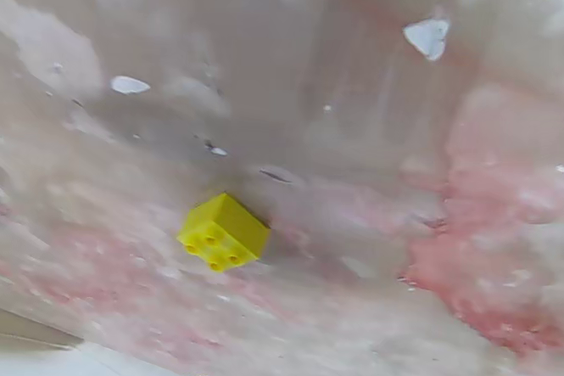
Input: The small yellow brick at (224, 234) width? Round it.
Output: 4 centimetres
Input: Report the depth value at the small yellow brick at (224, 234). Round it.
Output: 22 centimetres
